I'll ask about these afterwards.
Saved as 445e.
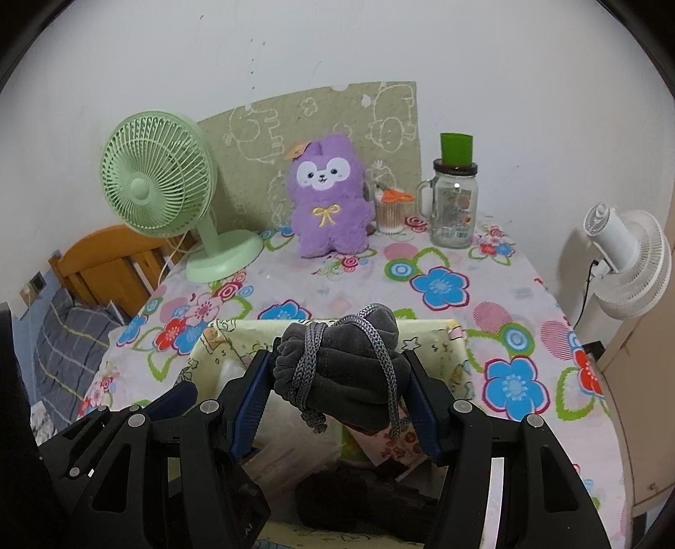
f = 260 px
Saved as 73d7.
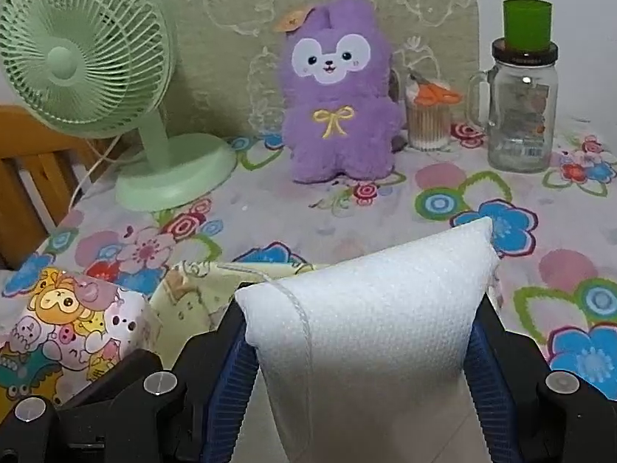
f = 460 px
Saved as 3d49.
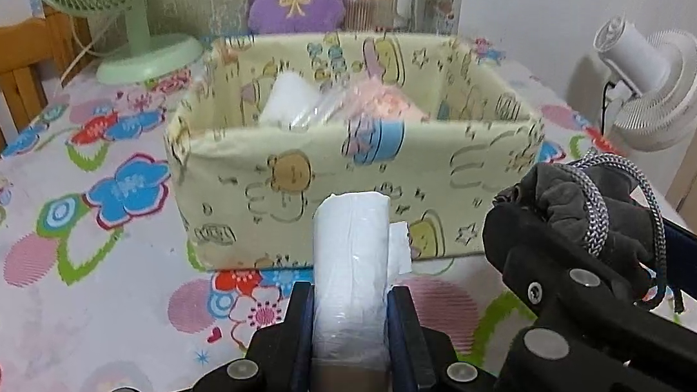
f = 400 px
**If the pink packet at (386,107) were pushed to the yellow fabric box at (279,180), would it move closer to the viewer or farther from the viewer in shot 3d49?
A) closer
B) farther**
A

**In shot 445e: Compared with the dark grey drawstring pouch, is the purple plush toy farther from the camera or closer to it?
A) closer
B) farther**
B

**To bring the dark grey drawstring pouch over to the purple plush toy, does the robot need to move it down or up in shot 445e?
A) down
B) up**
B

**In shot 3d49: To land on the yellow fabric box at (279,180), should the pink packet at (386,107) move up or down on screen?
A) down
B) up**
A

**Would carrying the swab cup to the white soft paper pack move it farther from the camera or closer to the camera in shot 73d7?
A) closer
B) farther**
A

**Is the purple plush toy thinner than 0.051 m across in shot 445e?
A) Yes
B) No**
B

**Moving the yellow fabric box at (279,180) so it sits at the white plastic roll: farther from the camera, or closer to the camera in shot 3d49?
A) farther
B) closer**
B

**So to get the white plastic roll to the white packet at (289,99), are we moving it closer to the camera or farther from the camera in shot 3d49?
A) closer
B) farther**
B

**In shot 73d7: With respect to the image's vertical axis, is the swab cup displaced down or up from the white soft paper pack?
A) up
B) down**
A

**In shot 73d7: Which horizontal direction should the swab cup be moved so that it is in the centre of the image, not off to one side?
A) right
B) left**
B

